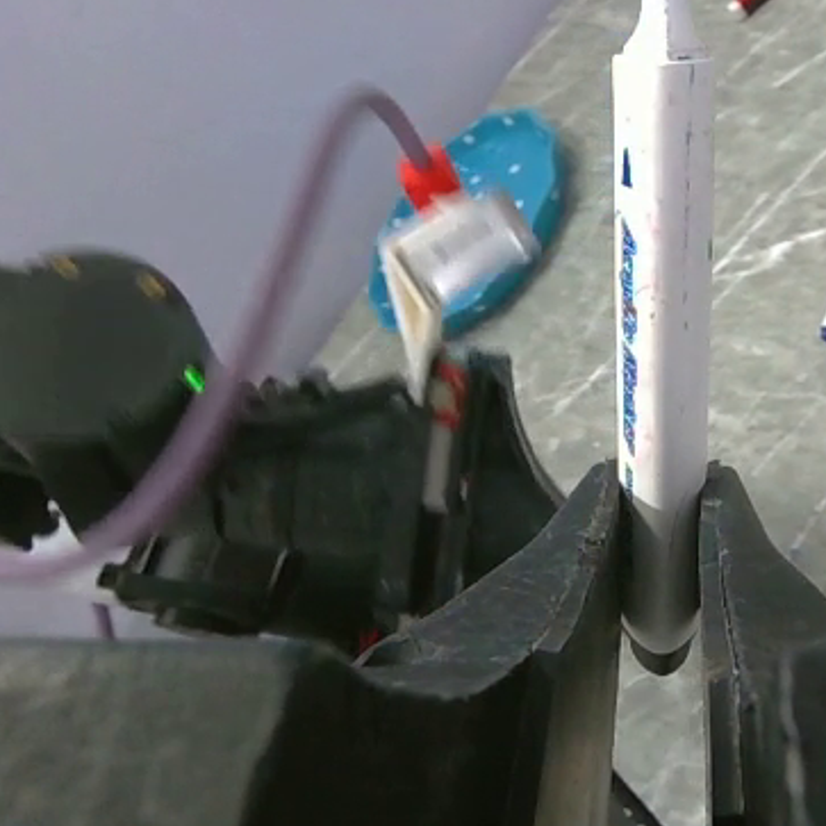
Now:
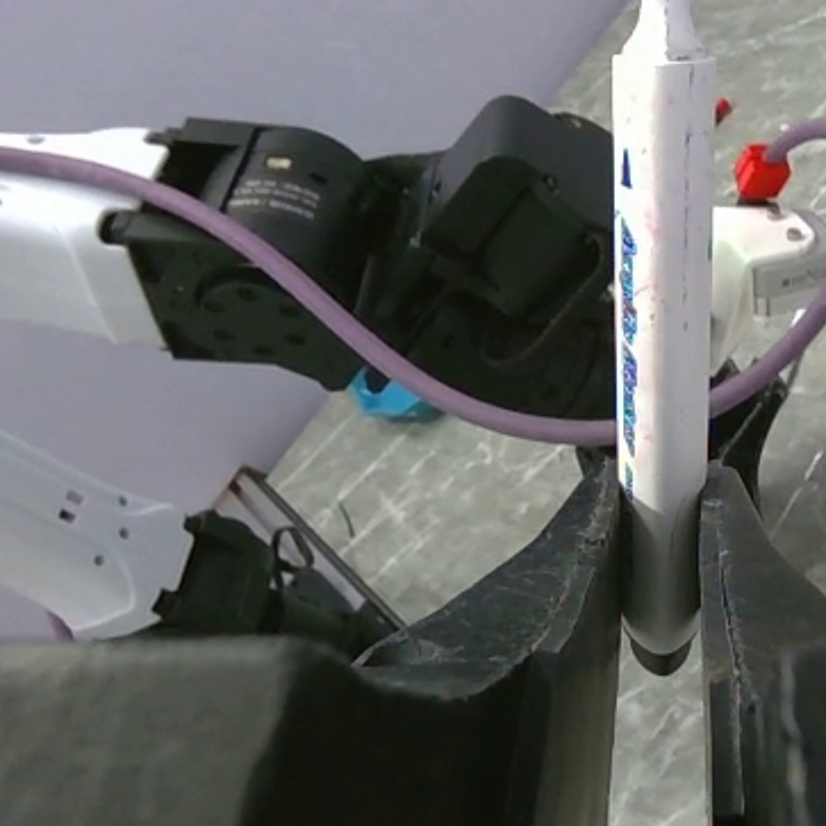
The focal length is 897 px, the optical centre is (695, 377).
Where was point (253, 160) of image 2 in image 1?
moved
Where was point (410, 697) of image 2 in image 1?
on the gripper
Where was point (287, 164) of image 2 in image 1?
moved
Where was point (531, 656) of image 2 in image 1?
on the gripper
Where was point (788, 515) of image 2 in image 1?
out of view
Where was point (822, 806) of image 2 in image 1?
on the gripper
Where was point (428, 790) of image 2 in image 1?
on the gripper
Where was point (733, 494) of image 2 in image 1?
on the gripper
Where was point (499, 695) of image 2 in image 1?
on the gripper
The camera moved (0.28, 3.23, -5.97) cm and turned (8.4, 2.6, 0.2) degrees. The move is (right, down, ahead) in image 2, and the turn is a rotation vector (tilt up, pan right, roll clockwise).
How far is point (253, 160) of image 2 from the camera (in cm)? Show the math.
Match in image 1: it moved, so can't triangulate
Estimated depth ~ 30.1 cm
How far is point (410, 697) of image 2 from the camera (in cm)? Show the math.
Match in image 1: it moves with the camera, so can't triangulate
Estimated depth ~ 4.2 cm
